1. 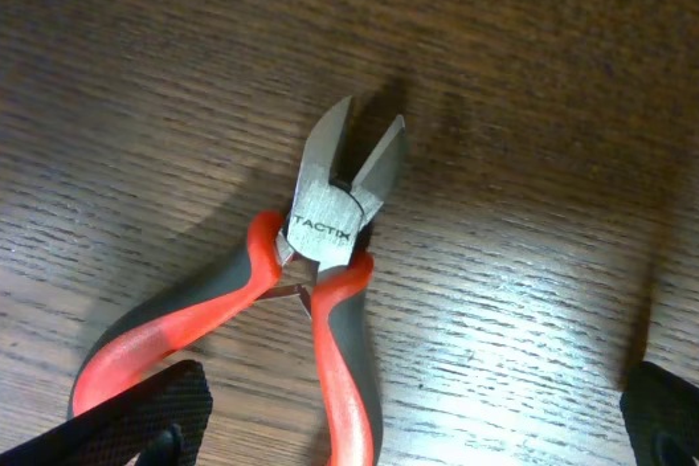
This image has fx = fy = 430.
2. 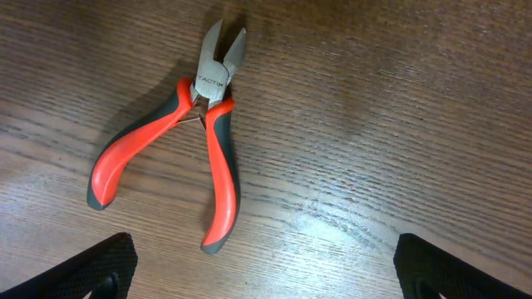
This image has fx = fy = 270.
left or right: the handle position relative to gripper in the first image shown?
left
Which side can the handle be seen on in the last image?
left
